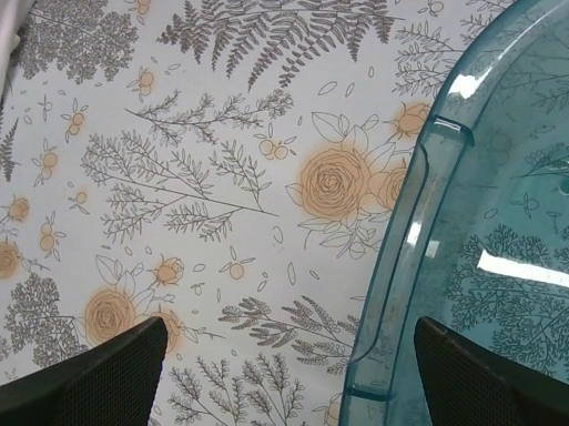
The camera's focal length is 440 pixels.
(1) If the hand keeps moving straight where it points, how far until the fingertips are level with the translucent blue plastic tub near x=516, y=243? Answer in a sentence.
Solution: The axial distance from the jaws to the translucent blue plastic tub near x=516, y=243 is 7.0 cm.
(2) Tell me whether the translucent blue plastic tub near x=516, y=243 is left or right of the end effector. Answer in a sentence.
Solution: The translucent blue plastic tub near x=516, y=243 is positioned to the gripper's right.
